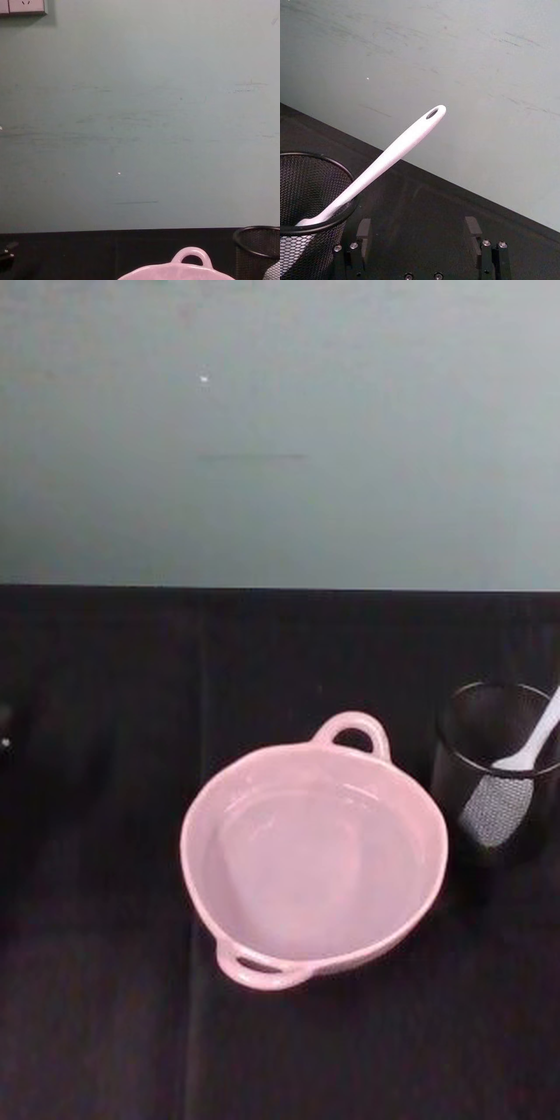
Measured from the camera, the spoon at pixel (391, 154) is 164 millimeters away.
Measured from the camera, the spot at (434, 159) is 762 millimeters away.
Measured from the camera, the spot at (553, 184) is 699 millimeters away.
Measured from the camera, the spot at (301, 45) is 724 millimeters away.
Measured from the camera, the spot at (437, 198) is 373 millimeters away.
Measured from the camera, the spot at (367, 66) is 699 millimeters away.
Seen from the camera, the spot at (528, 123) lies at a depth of 649 millimeters.
